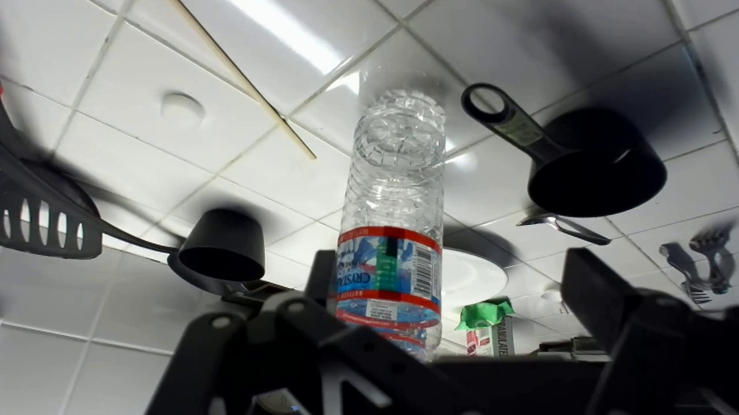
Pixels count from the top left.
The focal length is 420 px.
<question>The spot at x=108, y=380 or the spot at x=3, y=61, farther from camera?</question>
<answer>the spot at x=108, y=380</answer>
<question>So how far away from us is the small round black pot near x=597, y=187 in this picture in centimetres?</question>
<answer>approximately 31.5 centimetres</answer>
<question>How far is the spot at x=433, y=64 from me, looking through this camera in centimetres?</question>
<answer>approximately 25.3 centimetres</answer>
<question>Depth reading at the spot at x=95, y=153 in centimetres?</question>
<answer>approximately 35.7 centimetres</answer>
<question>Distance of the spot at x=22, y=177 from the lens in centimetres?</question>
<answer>approximately 35.3 centimetres</answer>
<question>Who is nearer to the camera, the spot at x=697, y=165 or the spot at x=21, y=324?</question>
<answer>the spot at x=697, y=165</answer>
